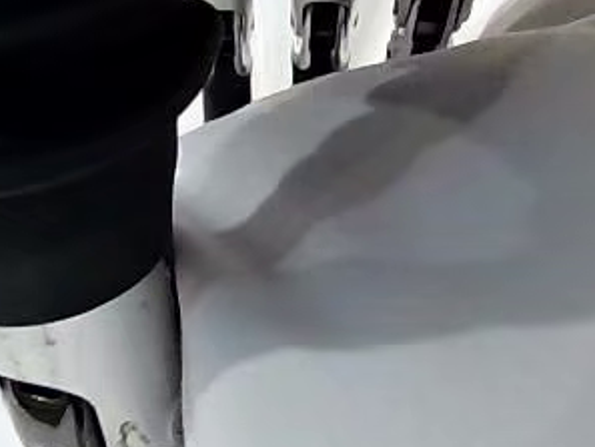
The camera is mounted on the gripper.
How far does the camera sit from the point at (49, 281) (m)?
The depth is 0.07 meters.
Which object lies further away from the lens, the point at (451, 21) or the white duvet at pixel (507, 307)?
The more distant is the point at (451, 21).
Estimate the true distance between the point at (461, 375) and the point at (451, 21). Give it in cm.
They're about 8 centimeters apart.
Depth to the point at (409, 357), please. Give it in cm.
8 centimeters, roughly.
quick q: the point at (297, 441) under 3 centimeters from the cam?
No.
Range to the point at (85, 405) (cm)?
The camera is 8 centimeters from the point at (85, 405).
